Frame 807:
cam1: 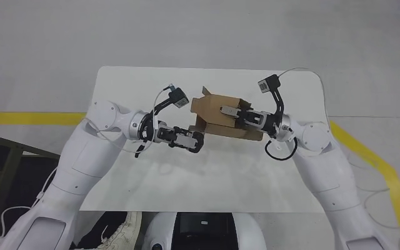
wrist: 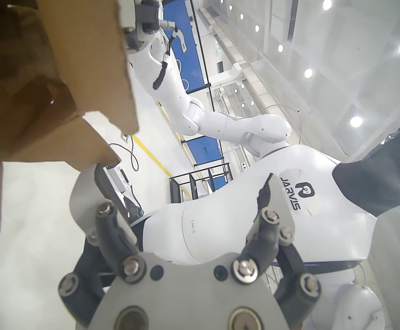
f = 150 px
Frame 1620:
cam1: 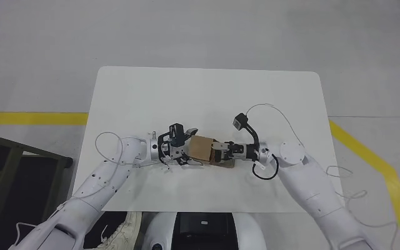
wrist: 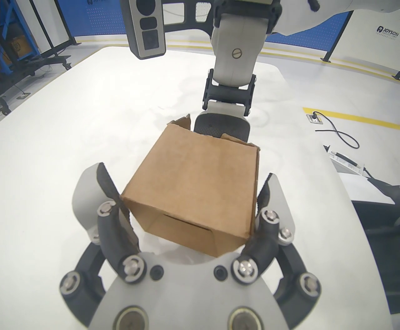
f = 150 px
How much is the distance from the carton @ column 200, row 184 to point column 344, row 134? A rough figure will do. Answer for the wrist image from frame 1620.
1.7 m.
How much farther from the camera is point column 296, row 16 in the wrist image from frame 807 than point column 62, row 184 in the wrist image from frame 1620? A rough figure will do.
3.1 m.
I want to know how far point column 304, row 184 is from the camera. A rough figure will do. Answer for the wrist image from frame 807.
0.3 m.
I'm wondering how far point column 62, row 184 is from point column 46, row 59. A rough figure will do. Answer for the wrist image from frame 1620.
2.6 m.
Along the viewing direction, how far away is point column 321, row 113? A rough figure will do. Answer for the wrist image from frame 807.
3.8 m.
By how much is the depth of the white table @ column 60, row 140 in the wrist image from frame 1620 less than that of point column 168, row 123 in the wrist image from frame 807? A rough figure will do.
3.4 m.
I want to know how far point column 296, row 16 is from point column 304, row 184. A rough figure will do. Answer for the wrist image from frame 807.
5.3 m.
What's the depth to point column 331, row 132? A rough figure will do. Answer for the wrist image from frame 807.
3.7 m.
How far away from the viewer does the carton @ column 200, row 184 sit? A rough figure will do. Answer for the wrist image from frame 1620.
0.1 m.
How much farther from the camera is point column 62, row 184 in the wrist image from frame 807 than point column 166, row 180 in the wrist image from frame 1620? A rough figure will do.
0.2 m.
